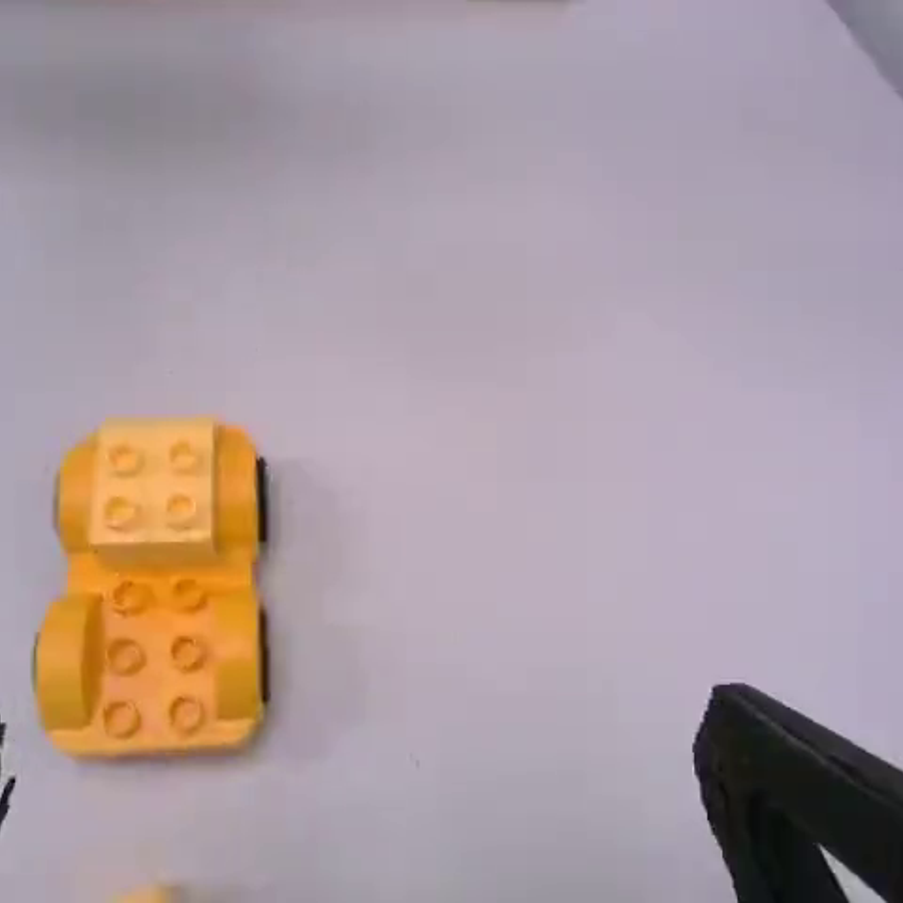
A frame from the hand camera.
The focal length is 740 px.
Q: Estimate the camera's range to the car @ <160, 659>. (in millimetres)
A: The car @ <160, 659> sits 193 mm from the camera.
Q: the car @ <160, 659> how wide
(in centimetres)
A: Side to side, the width of the car @ <160, 659> is about 5.3 cm.
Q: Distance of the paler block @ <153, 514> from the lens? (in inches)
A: The range from the camera to the paler block @ <153, 514> is 7.7 in.
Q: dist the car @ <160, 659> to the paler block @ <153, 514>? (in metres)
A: A straight line from the car @ <160, 659> to the paler block @ <153, 514> would be 0.038 m long.
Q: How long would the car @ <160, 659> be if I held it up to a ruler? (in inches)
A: The longest visible dimension of the car @ <160, 659> is 3.5 in.
